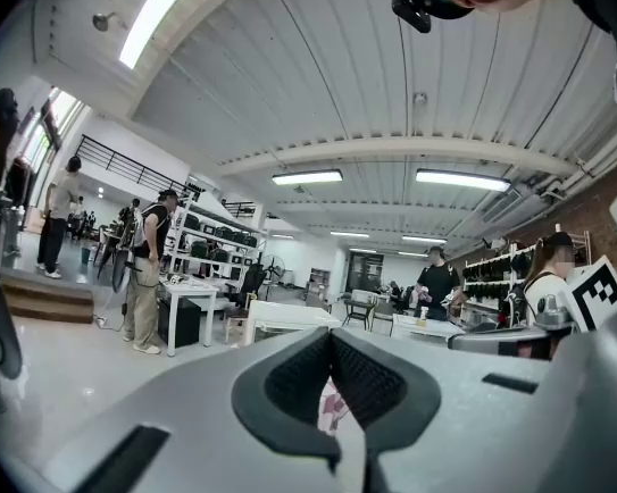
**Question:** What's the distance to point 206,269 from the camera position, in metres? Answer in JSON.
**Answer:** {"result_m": 3.197}

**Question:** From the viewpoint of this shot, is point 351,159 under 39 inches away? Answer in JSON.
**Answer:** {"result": false}

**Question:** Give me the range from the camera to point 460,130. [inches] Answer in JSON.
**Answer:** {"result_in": 48.8}

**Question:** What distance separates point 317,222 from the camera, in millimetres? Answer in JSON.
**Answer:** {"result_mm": 5035}

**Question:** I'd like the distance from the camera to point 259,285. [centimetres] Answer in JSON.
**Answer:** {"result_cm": 306.8}

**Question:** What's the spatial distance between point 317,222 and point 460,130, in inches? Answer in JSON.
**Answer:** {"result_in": 160.7}

